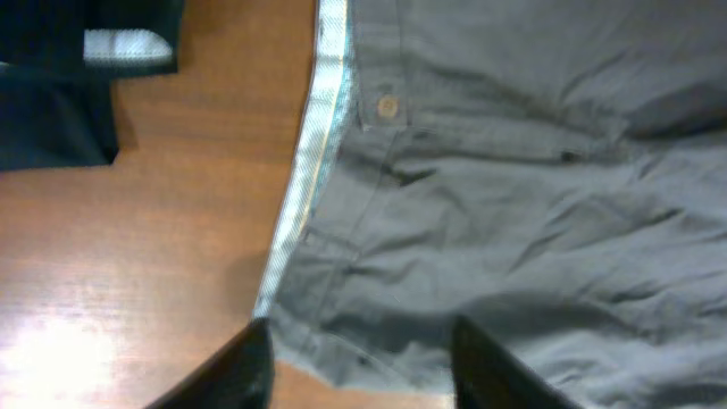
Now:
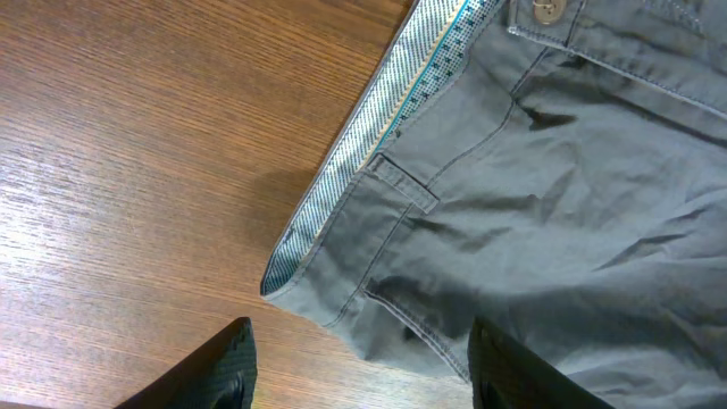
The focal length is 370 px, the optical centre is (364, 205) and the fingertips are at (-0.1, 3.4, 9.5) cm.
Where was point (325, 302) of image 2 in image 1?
[287, 343]
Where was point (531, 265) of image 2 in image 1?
[449, 283]
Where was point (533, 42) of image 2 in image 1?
[387, 129]
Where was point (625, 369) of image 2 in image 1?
[567, 356]
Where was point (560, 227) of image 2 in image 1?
[457, 249]
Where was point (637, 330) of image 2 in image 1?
[560, 317]
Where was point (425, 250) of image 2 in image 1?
[360, 290]
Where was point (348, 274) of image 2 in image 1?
[301, 319]
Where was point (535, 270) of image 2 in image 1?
[455, 287]
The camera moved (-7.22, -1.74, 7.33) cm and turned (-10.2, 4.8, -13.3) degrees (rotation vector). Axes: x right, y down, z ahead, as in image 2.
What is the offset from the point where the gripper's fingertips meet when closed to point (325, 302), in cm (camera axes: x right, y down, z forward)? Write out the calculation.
Same point in image 1: (287, 343)
Lens distortion: small
With the camera's turn undone = (287, 343) rotated by (10.2, -4.8, 13.3) degrees = (237, 251)
Disparity in x = 237 - 325 = -88 px
Pixels from centre = 237 - 364 = -127 px
Depth = (focal length · move right - pixels from centre · move ahead) / disparity = (370 · (-7.22) - (-127) · 7.33) / (-88) = (-2671.4 - (-930.91)) / (-88) = -1740.49 / (-88) = 19.8 cm
Right of the camera = (x - centre x) · depth / focal length = (325 - 364) · 19.8 / 370 = -2.1 cm
Down from the camera = (y - centre y) · depth / focal length = (302 - 205) · 19.8 / 370 = 5.2 cm
From the fingertips = (right, down, depth) - fingertips = (-2.1, 5.2, 19.8) - (-0.1, 3.4, 9.5) = (-2.0, 1.8, 10.3) cm
Would the fingertips close on that exact spot? no
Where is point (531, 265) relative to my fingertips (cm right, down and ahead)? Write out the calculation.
Same point in image 1: (449, 283)
Lens distortion: small
With the camera's turn undone = (449, 283) rotated by (10.2, -4.8, 13.3) degrees = (404, 229)
Disparity in x = 404 - 531 = -127 px
Pixels from centre = 404 - 364 = 40 px
Depth = (focal length · move right - pixels from centre · move ahead) / disparity = (370 · (-7.22) - 40 · 7.33) / (-127) = (-2671.4 - 293.2) / (-127) = -2964.6 / (-127) = 23.3 cm
Right of the camera = (x - centre x) · depth / focal length = (531 - 364) · 23.3 / 370 = 10.5 cm
Down from the camera = (y - centre y) · depth / focal length = (265 - 205) · 23.3 / 370 = 3.8 cm
From the fingertips = (right, down, depth) - fingertips = (10.5, 3.8, 23.3) - (-0.1, 3.4, 9.5) = (10.6, 0.4, 13.8) cm
Would the fingertips close on that exact spot? no
